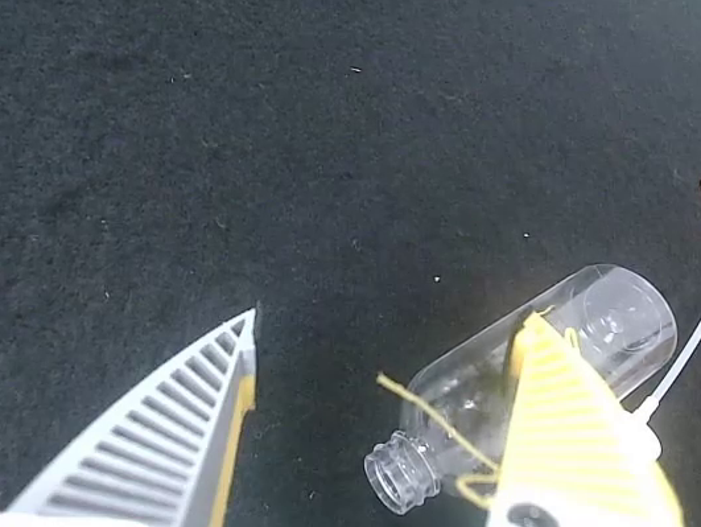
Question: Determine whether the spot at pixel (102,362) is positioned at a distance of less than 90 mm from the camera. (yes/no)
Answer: no

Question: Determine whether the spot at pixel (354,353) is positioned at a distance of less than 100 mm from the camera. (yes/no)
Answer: no

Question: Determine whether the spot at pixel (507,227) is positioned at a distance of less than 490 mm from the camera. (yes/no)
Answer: yes

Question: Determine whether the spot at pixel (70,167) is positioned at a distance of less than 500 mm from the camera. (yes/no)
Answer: yes

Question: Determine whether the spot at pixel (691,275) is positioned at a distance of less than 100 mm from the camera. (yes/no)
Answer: no

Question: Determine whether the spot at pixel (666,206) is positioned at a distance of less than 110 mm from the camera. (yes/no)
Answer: no

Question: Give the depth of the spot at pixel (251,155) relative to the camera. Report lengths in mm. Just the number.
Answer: 214

